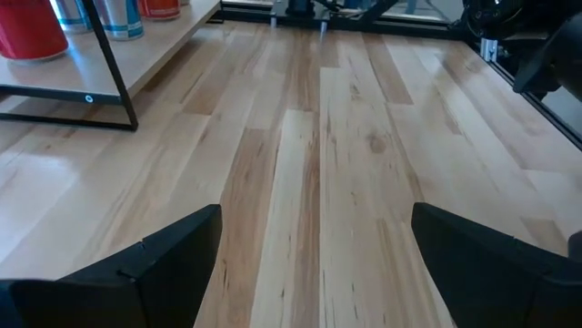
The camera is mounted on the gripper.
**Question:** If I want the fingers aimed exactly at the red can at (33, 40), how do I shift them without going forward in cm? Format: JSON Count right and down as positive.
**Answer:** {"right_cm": -29.3, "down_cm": -7.6}

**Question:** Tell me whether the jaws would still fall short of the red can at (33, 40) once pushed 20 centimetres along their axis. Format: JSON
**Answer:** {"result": true}

